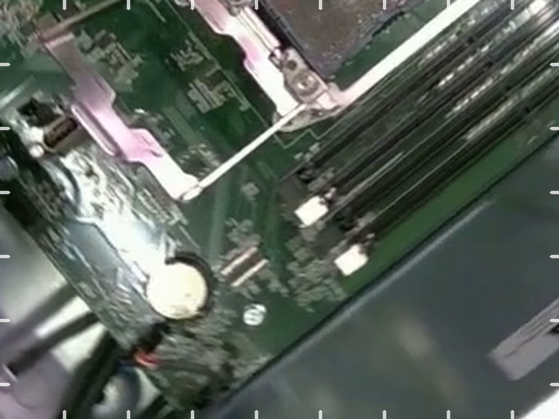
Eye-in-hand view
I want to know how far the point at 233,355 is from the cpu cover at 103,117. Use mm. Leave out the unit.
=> 95
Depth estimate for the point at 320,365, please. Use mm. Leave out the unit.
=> 199
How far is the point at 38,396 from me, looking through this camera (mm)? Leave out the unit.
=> 262
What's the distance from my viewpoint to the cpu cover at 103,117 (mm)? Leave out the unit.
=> 230
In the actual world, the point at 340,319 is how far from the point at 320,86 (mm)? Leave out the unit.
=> 79
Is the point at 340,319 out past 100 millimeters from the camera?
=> Yes
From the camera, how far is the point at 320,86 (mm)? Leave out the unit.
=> 218
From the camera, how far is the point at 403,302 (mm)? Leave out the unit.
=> 194
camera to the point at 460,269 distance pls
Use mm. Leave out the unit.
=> 181
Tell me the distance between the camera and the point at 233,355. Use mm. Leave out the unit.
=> 237
